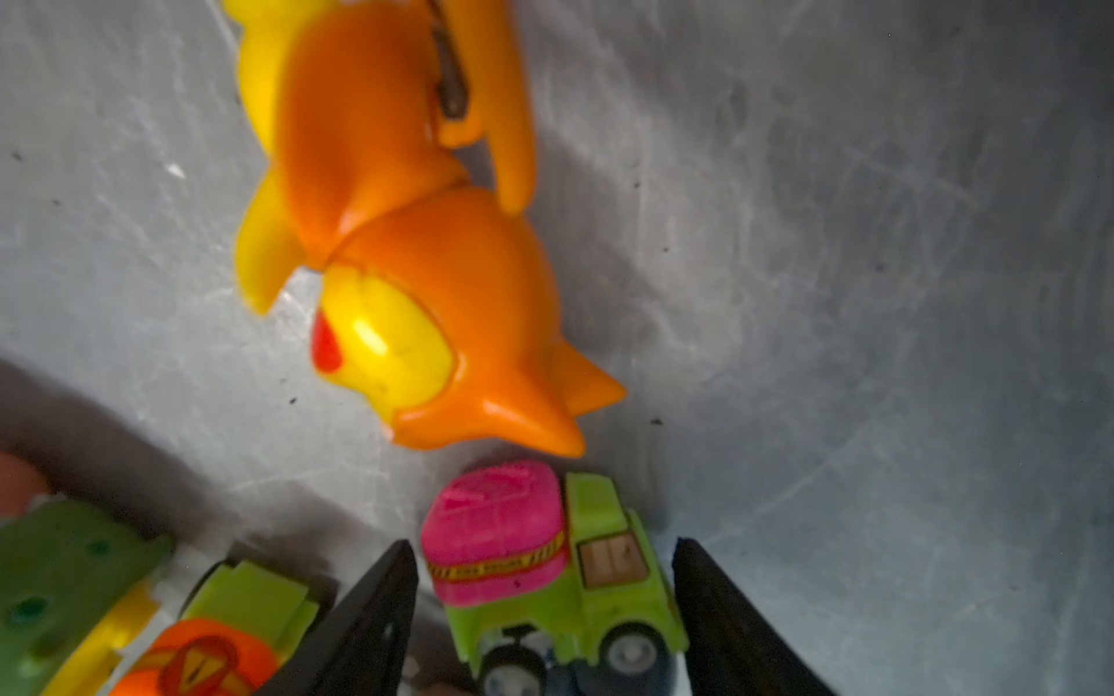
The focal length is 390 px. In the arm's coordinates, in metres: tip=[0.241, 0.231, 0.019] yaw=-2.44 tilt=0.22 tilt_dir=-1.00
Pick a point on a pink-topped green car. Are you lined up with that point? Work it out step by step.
Pink-topped green car: pixel (551, 586)
Going straight down, the gripper lands at: (547, 562)
Gap right in the picture ~ 0.001 m
Gap up in the picture ~ 0.010 m, ignoring height (the point only appears below the landing spot because of the viewpoint)
Picture right, in the arm's axes = (cos(yaw), sin(yaw)) = (cos(-2.44), sin(-2.44)) = (-0.764, -0.645)
Picture up, in the arm's axes = (-sin(yaw), cos(yaw)) = (0.645, -0.764)
Move = gap right * picture right + gap up * picture up = 0.001 * (-0.764, -0.645) + 0.010 * (0.645, -0.764) = (0.006, -0.008) m
New position = tip + move = (0.241, 0.231) + (0.006, -0.008) = (0.247, 0.223) m
Distance to move = sqrt(0.006**2 + (-0.008)**2) = 0.010 m
Lined up (within 0.02 m)? 0.010 < 0.02, so yes
